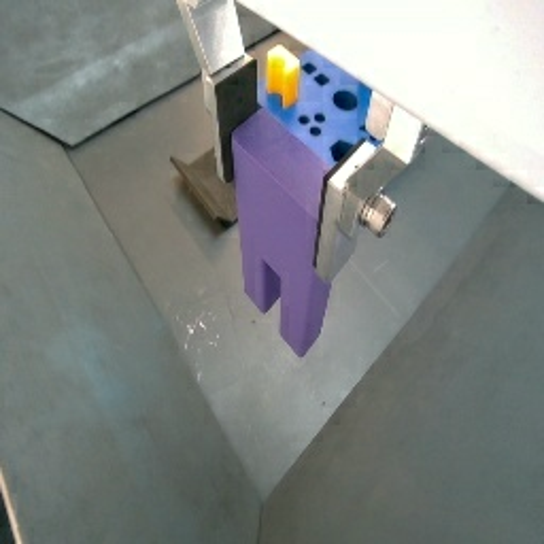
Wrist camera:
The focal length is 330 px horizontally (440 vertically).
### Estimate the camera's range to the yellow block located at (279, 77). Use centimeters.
About 54.2 cm.

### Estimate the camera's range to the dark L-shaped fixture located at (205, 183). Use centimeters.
About 53.3 cm.

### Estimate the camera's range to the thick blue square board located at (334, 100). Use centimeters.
About 57.7 cm.

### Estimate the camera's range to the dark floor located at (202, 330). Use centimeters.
About 43.4 cm.

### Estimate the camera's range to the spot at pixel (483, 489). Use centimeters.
About 23.7 cm.

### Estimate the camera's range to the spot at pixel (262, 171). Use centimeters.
About 13.1 cm.

